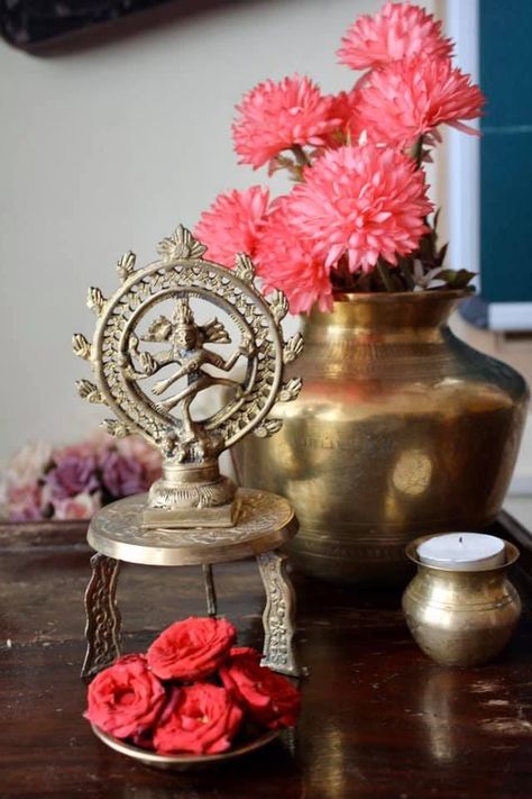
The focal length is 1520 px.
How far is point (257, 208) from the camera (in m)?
0.754
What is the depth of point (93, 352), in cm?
67.6
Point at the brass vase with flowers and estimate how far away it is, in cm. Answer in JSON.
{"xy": [388, 434], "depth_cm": 71.8}
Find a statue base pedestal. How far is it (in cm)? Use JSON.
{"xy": [192, 550], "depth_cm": 64.2}
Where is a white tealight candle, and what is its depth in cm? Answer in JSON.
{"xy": [462, 552], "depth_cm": 68.1}
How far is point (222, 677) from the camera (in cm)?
60.3
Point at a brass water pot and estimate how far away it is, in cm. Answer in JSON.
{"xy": [461, 610], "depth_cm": 66.7}
